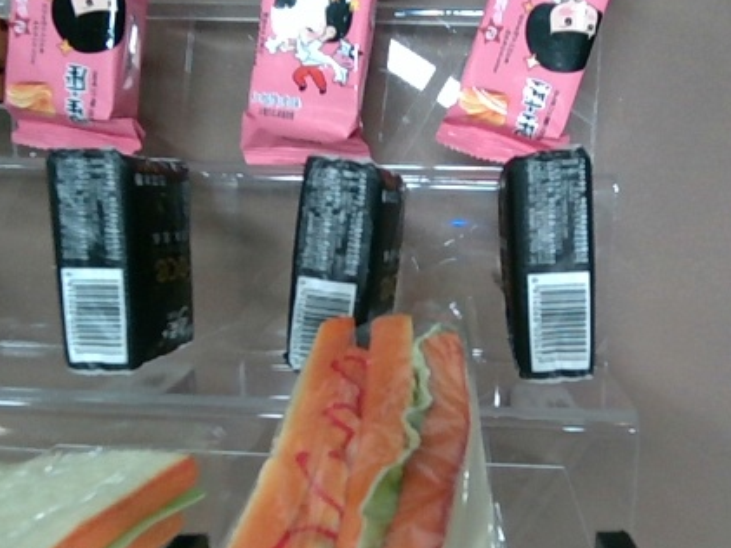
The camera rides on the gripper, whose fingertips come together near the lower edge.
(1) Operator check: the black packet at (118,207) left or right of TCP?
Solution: Left, judging by the image.
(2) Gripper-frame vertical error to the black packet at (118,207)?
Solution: Shift 7.9 centimeters up.
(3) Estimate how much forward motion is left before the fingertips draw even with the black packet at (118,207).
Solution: Looks like 7.1 centimeters.
